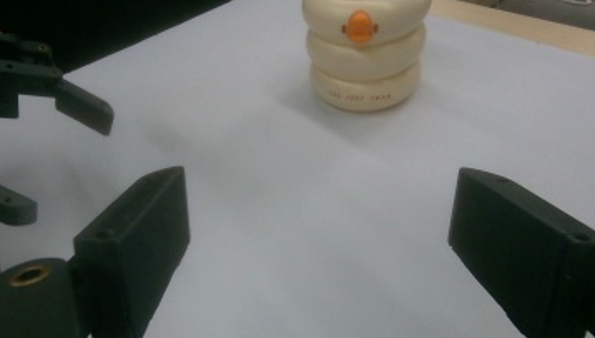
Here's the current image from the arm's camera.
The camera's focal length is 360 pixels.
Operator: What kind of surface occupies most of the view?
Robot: Most of the view is occupied by a plain, pale, flat surface that resembles a tabletop.
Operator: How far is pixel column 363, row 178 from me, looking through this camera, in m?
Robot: 0.274
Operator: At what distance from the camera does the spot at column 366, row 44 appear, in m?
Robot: 0.273
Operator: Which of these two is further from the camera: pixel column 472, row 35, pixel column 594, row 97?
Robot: pixel column 472, row 35
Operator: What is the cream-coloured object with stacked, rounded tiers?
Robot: It appears to be a rounded container or ornament with an orange beak-like detail on its front and small lettering near its base.
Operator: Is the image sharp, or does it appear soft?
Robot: The image appears somewhat soft and grainy, with little fine detail.
